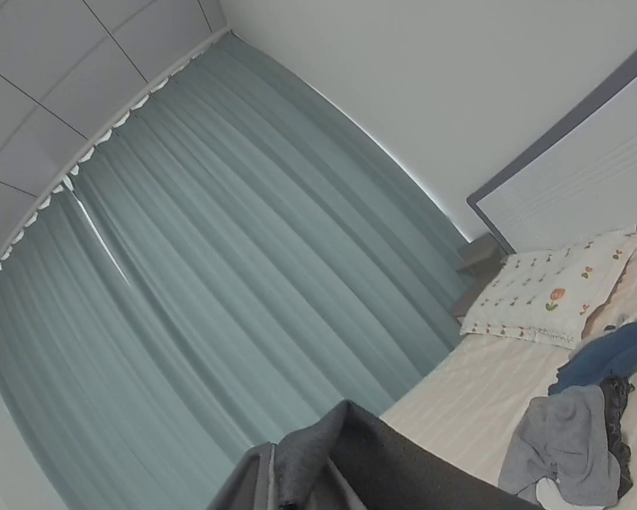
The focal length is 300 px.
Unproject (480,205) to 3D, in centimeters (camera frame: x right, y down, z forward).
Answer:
(75.3, -23.8, 134.5)

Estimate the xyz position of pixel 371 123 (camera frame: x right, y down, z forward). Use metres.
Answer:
(0.311, -0.744, 1.676)

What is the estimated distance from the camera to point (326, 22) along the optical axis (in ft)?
4.171

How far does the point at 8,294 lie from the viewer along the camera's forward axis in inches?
64.36

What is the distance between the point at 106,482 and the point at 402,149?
9.227 feet

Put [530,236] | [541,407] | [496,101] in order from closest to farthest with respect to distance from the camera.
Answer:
[541,407]
[496,101]
[530,236]

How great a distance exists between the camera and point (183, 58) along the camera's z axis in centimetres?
191.9

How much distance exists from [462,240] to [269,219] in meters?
1.109

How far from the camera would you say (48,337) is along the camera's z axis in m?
1.576

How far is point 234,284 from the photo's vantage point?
1.642m

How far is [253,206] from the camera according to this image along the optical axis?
68.05 inches

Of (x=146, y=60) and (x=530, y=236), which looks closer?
(x=530, y=236)

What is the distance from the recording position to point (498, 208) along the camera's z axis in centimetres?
125.0

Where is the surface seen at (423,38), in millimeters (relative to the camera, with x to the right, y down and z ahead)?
(393, -775, 960)

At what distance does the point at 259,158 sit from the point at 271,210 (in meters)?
0.346

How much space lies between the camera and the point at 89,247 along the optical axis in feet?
5.554

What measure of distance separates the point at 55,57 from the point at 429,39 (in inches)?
75.29

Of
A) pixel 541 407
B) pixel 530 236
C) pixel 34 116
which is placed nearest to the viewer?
pixel 541 407

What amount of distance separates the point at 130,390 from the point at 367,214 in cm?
177.6

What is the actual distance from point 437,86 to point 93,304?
86.95 inches

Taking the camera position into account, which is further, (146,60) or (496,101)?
(146,60)

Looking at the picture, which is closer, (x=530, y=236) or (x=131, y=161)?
(x=530, y=236)

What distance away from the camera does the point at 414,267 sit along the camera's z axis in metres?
1.664
